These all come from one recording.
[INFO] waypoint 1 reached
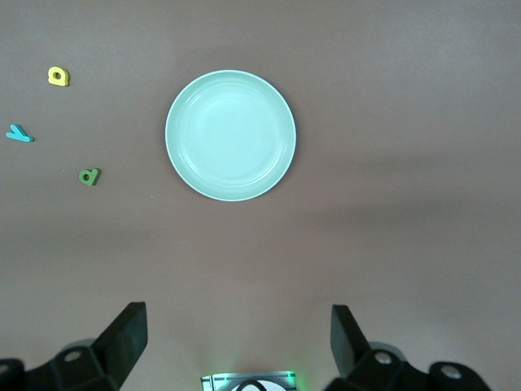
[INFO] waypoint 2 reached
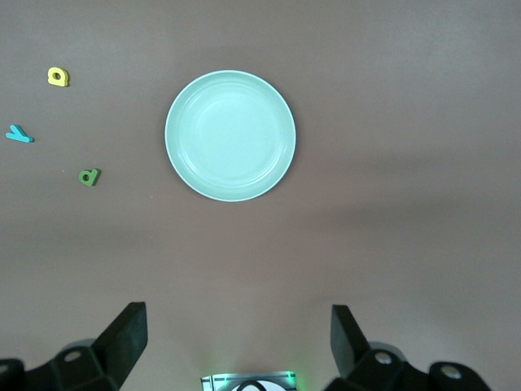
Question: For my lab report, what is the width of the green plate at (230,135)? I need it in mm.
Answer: 200 millimetres

